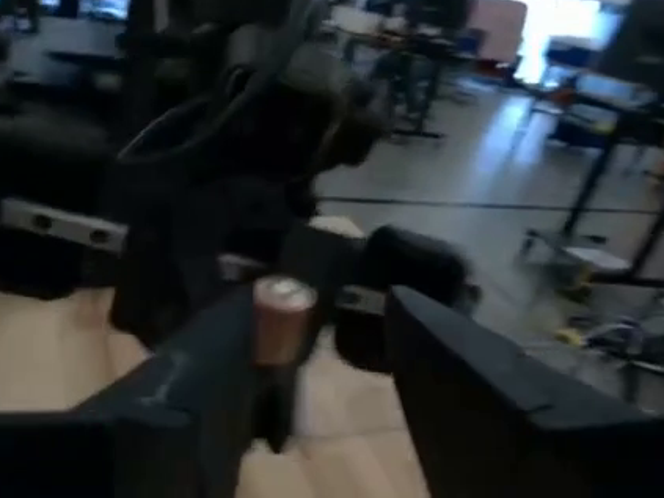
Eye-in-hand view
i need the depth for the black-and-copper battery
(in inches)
Around 4.6 in.
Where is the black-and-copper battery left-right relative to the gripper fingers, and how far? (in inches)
Estimate: 0.3 in to the left.
